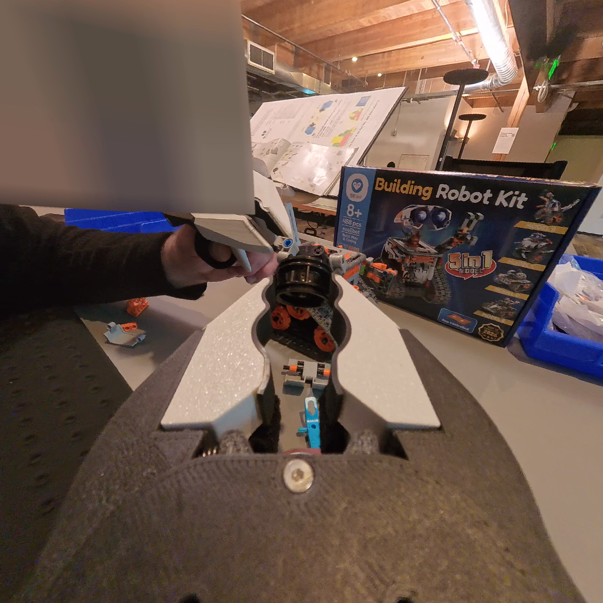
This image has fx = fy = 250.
Which is more close to camera, point <546, 426> or point <259, 111>? Answer in a sentence.
=> In the comparison between point <546, 426> and point <259, 111>, the closer to the camera is point <546, 426>.
How far into the scene is point <306, 230>, counting from the camera? Answer in a sentence.
=> Along the camera's viewing axis, point <306, 230> is 3016 millimetres out.
What's the z-distance of point <290, 32> from the camera? Answer in a sentence.
=> The camera is separated from point <290, 32> by 4766 millimetres.
Which one is closer to the lens, point <286, 323> or point <196, 368>, in this image? Answer in a sentence.
=> Of point <286, 323> and point <196, 368>, the lower depth value goes to point <196, 368>.
